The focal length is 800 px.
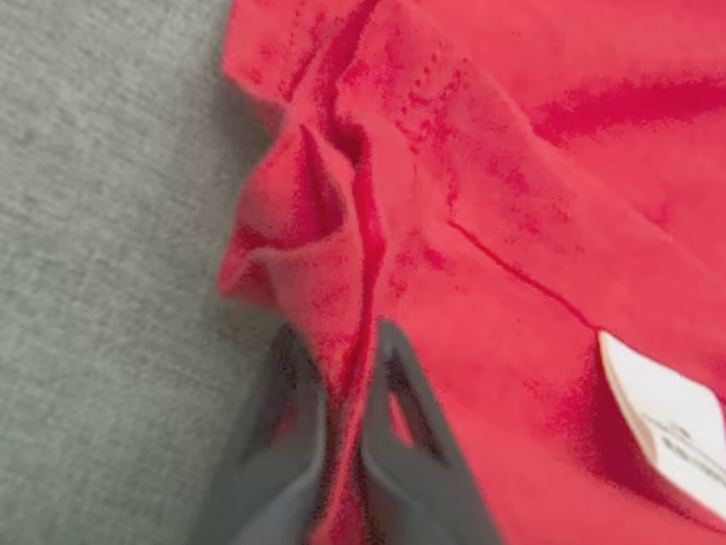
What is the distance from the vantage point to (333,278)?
9.7 centimetres

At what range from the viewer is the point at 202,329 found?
0.378 feet

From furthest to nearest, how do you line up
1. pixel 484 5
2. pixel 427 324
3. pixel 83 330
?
1. pixel 484 5
2. pixel 427 324
3. pixel 83 330

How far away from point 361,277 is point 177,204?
1.42 inches

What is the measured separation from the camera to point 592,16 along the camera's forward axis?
17.7cm

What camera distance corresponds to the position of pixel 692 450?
0.14 meters

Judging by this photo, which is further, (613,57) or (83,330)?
(613,57)

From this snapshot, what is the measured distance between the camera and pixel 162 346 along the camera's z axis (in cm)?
11.2

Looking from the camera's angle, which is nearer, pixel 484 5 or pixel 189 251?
pixel 189 251

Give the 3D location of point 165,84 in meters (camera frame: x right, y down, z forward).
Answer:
(-0.031, -0.030, 0.125)

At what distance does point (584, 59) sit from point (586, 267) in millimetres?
50

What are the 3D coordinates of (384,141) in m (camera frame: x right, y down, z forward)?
(0.003, -0.021, 0.122)

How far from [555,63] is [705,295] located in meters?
0.06

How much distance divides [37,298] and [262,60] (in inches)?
2.15

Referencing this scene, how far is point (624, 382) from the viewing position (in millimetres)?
137

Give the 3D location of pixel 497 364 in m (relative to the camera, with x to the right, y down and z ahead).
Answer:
(0.023, 0.015, 0.132)

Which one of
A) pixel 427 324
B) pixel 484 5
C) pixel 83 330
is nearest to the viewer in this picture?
pixel 83 330

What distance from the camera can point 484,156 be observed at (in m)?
0.14

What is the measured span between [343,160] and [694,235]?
0.10m

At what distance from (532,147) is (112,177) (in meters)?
0.07

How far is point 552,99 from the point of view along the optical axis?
16.4cm

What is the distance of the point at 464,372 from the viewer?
0.13 meters
